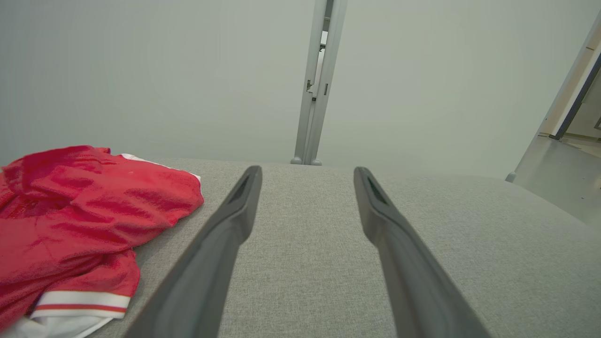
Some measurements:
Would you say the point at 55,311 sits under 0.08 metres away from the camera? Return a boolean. False
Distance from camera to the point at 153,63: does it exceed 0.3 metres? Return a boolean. True
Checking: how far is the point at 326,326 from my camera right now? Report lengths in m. 0.198 metres.
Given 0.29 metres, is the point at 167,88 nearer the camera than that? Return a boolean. False
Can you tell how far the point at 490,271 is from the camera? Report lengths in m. 0.277 metres.
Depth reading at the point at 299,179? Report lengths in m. 0.417 metres.
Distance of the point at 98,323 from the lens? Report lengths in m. 0.169 metres.
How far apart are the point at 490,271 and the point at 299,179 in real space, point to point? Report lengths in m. 0.297 metres.
